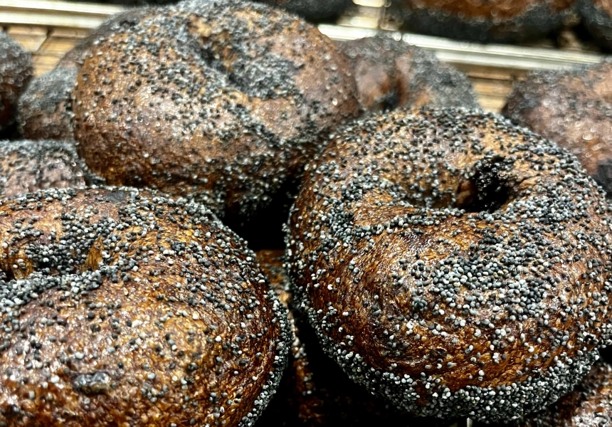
Quick one: depth of the spot at pixel (43, 355)? [centimetres] Round it. Spell it out.
Twenty-three centimetres.
Which is more close to camera, the bagel at (403, 75) or the spot at pixel (317, 212)?
The spot at pixel (317, 212).
I'd like the distance from the camera to the spot at pixel (410, 176). [centimetres] Round it. Spell it out.
Twenty-nine centimetres.
Distance from the spot at pixel (410, 176) to the bagel at (403, 75)? [centimetres] Round it. Spell it out.
Nine centimetres.
So how far away from us is the spot at pixel (358, 356) in this picture? [centimetres] Round it. Spell it out.
Twenty-six centimetres.
What is the true 3D distance from the spot at pixel (358, 356) to the spot at pixel (317, 212)? [centimetres] Round it. Spell it out.
Five centimetres.
